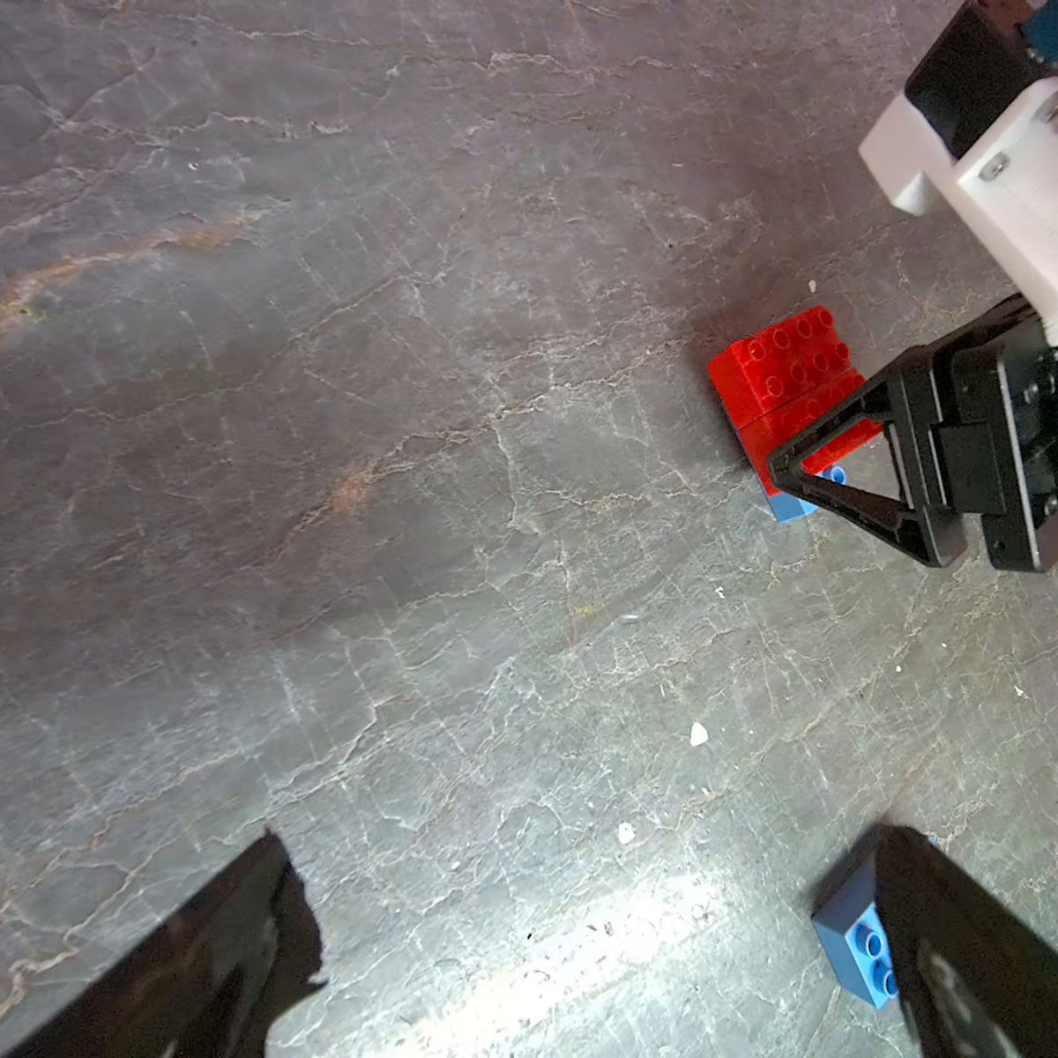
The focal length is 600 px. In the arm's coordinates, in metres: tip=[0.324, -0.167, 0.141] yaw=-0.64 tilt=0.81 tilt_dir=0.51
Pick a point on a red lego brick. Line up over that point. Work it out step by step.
Red lego brick: at (789, 358)
Spot straight below the gripper: (441, 767)
Gap right in the picture ≈ 0.140 m
Gap up in the picture ≈ 0.160 m
Picture right, in the arm's axes = (cos(yaw), sin(yaw)) = (cos(-0.64), sin(-0.64)) = (0.802, -0.597)
Picture up, in the arm's axes = (-sin(yaw), cos(yaw)) = (0.597, 0.802)
Move = gap right × picture right + gap up × picture up = 0.140 × (0.802, -0.597) + 0.160 × (0.597, 0.802) = (0.208, 0.045) m
New position = tip + move = (0.324, -0.167) + (0.208, 0.045) = (0.532, -0.122) m
Length of the move = √(0.208² + 0.045²) = 0.213 m
Lined up already (within 0.02 m)? 0.213 ≥ 0.02, so no
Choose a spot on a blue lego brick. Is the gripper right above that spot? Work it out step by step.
Blue lego brick: at (848, 923)
Spot straight below the gripper: (441, 767)
Gap right in the picture ≈ 0.169 m
Gap up in the picture ≈ -0.064 m
Picture right, in the arm's axes = (cos(yaw), sin(yaw)) = (cos(-0.64), sin(-0.64)) = (0.802, -0.597)
Picture up, in the arm's axes = (-sin(yaw), cos(yaw)) = (0.597, 0.802)
Move = gap right × picture right + gap up × picture up = 0.169 × (0.802, -0.597) + (-0.064) × (0.597, 0.802) = (0.097, -0.152) m
New position = tip + move = (0.324, -0.167) + (0.097, -0.152) = (0.421, -0.319) m
Length of the move = √(0.097² + (-0.152)²) = 0.180 m
Lined up (within 0.02 m)? 0.180 ≥ 0.02, so no
